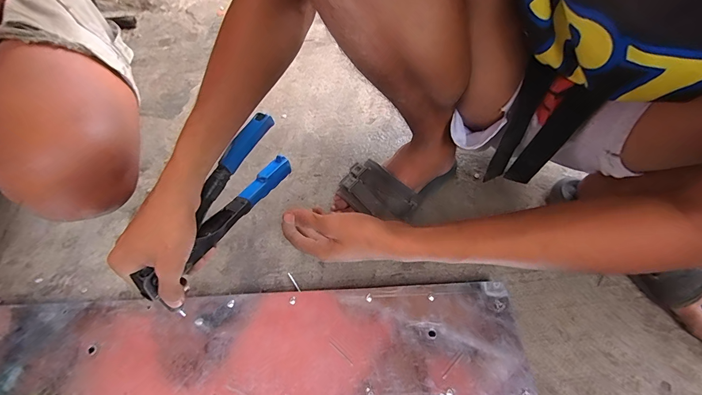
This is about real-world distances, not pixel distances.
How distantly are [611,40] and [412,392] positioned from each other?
36.1 cm

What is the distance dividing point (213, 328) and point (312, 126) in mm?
397

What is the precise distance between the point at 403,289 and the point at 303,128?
0.369 metres

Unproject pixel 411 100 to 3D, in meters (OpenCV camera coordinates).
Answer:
(0.062, -0.099, 0.347)

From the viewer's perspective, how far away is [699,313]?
0.409 meters

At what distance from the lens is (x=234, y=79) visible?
33.8 cm

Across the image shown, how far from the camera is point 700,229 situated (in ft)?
0.756

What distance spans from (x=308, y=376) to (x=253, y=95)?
0.313 meters

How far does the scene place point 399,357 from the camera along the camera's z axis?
15.46 inches

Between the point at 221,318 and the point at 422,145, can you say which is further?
the point at 422,145

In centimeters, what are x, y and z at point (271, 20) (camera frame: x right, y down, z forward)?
(-7.8, -17.3, 33.4)

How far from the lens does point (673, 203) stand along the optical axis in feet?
0.789

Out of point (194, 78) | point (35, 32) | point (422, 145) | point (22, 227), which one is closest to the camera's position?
point (35, 32)

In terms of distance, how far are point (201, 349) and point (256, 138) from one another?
0.256 metres

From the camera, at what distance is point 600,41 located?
0.217 metres

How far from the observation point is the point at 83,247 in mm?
514

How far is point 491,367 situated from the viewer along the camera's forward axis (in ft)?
1.253

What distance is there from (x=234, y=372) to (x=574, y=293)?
444 mm

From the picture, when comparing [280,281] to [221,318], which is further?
[280,281]

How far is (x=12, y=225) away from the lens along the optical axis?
0.535 meters

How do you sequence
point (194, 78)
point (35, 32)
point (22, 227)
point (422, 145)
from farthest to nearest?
point (194, 78) > point (22, 227) > point (422, 145) > point (35, 32)

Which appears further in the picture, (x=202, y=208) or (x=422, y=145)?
(x=422, y=145)

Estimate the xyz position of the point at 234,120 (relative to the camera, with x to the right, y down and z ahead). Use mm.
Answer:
(-120, -79, 350)
